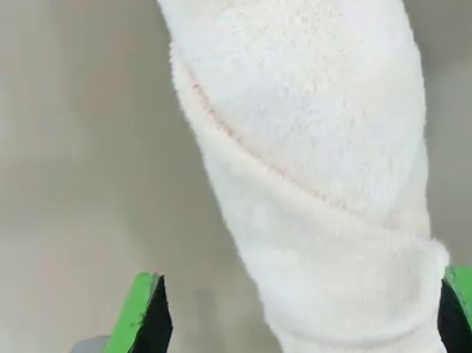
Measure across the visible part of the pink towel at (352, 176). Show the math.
Real size ≈ 7.0 cm
Opposite edges: (222, 218), (427, 153)
Size in pixels = √((427 - 222)² + (218 - 153)²) = 215 px
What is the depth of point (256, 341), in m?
0.231
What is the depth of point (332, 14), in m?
0.132
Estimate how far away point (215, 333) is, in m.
0.225
